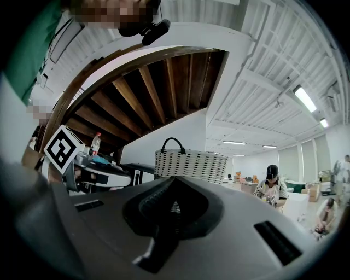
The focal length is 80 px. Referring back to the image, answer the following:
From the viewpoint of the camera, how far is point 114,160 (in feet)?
4.500

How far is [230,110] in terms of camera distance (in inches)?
74.20

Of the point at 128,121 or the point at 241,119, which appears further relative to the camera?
the point at 241,119

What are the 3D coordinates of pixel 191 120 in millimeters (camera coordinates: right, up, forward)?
(321, 365, 1778)

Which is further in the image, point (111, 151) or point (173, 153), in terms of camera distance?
point (111, 151)

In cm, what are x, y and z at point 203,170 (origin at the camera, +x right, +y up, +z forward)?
(11.2, -13.9, 32.3)

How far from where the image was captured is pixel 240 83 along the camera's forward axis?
1120mm

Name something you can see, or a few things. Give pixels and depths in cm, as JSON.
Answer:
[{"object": "basket", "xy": [189, 164], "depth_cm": 33.0}]

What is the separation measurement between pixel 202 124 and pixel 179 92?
88.2 centimetres

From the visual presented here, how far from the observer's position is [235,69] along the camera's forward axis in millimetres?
755

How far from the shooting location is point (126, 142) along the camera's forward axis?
165.0 centimetres

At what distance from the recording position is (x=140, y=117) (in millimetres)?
1230

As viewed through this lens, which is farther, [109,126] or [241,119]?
[241,119]

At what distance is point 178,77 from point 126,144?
5.378 ft

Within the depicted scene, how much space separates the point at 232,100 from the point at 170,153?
6.429 ft

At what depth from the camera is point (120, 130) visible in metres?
1.352

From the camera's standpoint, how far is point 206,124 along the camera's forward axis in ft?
7.766

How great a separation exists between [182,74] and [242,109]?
1808mm
